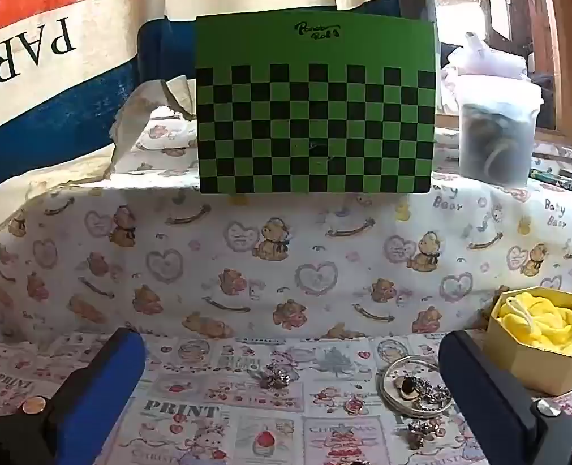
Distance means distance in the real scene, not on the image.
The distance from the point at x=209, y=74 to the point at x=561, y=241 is 14 inches.
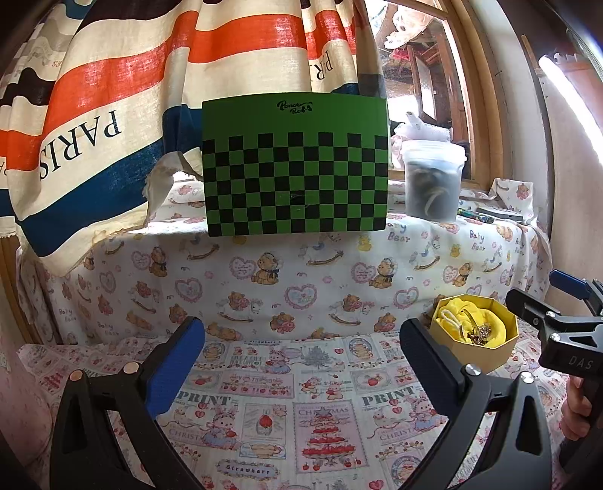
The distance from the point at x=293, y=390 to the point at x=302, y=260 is 5 inches.
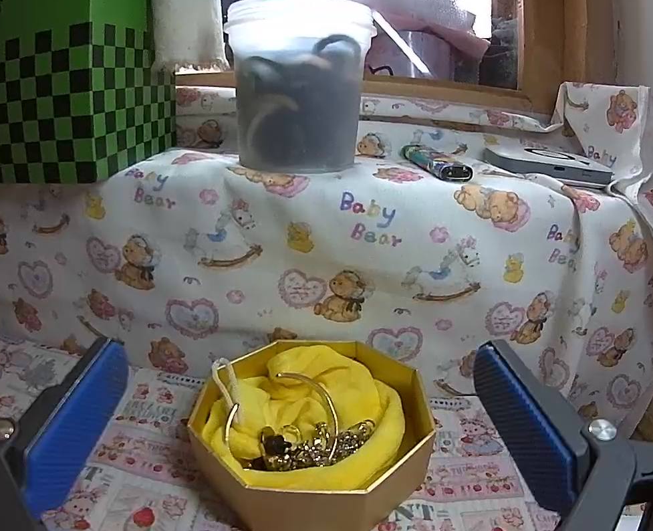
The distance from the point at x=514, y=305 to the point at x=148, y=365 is 10 inches.
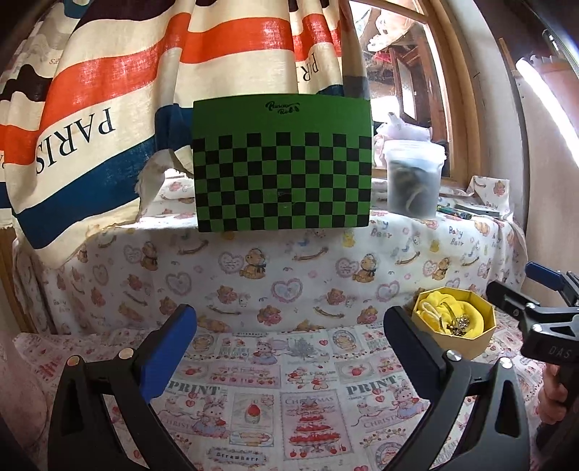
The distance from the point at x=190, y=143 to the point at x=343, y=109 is 7 inches.
